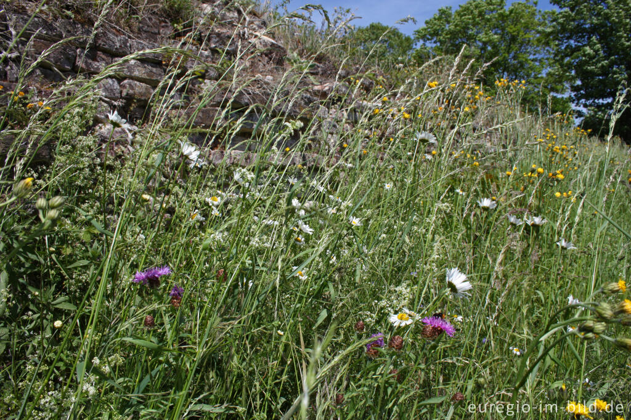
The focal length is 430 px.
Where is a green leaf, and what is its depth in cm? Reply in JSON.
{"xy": [142, 343], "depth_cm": 67.1}
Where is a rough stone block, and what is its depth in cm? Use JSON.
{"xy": [140, 72], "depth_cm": 205.0}
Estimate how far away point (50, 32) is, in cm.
185.7
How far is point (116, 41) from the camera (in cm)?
207.2
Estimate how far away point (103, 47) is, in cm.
202.7
